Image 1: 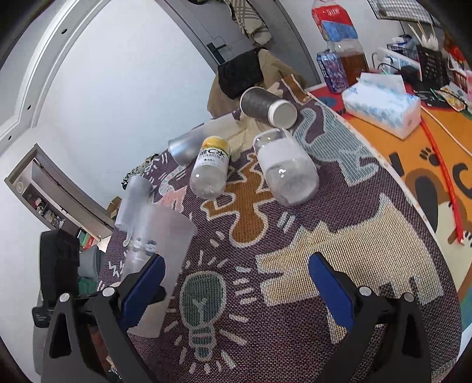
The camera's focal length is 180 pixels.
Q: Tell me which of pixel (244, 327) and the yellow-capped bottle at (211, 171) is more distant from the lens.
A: The yellow-capped bottle at (211, 171).
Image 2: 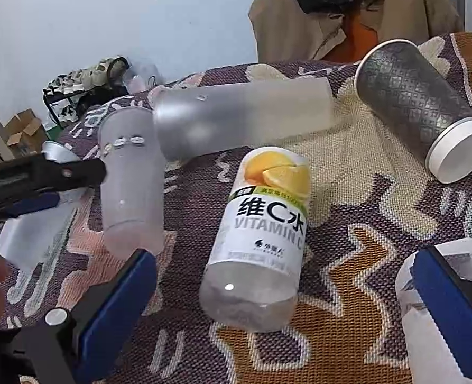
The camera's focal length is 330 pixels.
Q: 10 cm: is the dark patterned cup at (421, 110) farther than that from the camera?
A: Yes.
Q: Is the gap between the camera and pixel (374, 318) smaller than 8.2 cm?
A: No.
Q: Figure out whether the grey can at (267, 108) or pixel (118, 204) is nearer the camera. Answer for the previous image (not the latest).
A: The grey can at (267, 108).
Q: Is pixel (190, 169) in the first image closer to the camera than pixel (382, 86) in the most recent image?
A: No.
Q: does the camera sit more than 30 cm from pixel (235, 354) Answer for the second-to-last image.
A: No.
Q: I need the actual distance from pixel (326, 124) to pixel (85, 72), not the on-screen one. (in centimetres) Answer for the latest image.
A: 182.2 cm.
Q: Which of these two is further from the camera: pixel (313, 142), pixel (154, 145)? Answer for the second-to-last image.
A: Pixel (154, 145).
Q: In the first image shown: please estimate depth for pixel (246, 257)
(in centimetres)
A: 22.0 cm.
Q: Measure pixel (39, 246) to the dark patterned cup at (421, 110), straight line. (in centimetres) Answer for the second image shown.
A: 43.4 cm.
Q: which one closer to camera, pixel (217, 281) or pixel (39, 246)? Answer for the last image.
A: Pixel (217, 281).
